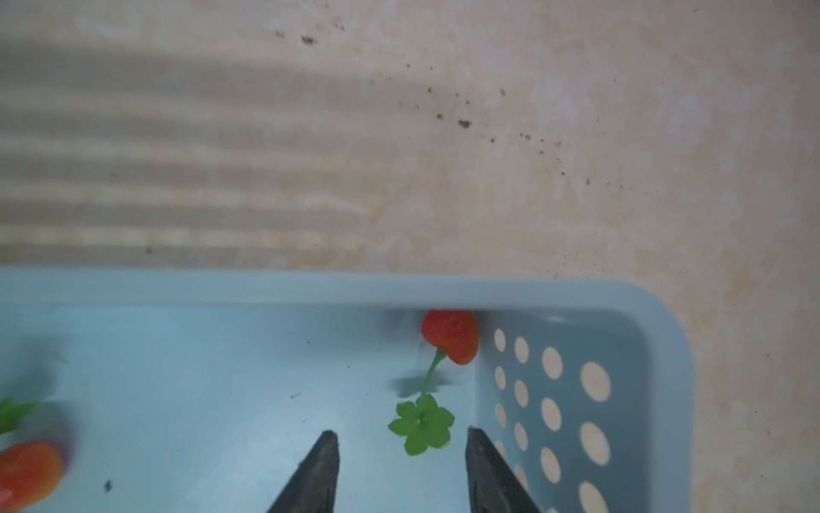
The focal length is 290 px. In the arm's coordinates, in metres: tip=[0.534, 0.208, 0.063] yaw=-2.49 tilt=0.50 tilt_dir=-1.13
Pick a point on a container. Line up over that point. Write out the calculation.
Container: pixel (192, 375)
Where the gripper would land: (398, 391)
Error right in the image: about -0.085 m
Error up in the image: about 0.008 m
Image right, in the arm's axes = (cos(yaw), sin(yaw)) = (cos(-2.49), sin(-2.49)) = (-0.795, -0.606)
Image up, in the arm's axes = (-sin(yaw), cos(yaw)) = (0.606, -0.795)
Move = error right * image right + error up * image up = -0.085 * (-0.795, -0.606) + 0.008 * (0.606, -0.795) = (0.072, 0.045) m
New position = tip + move = (0.534, 0.208) + (0.072, 0.045) = (0.606, 0.253) m
Distance to move = sqrt(0.072^2 + 0.045^2) = 0.085 m
Lined up to begin with (within 0.02 m)? 0.085 >= 0.02, so no
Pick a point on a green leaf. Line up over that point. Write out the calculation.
Green leaf: pixel (405, 408)
Where the gripper would land: (398, 391)
Error right in the image: about 0.004 m
Error up in the image: about -0.007 m
Image right, in the arm's axes = (cos(yaw), sin(yaw)) = (cos(-2.49), sin(-2.49)) = (-0.795, -0.606)
Image up, in the arm's axes = (-sin(yaw), cos(yaw)) = (0.606, -0.795)
Move = error right * image right + error up * image up = 0.004 * (-0.795, -0.606) + (-0.007) * (0.606, -0.795) = (-0.007, 0.003) m
New position = tip + move = (0.534, 0.208) + (-0.007, 0.003) = (0.527, 0.211) m
Distance to move = sqrt((-0.007)^2 + 0.003^2) = 0.008 m
Lined up to begin with (within 0.02 m)? 0.008 < 0.02, so yes
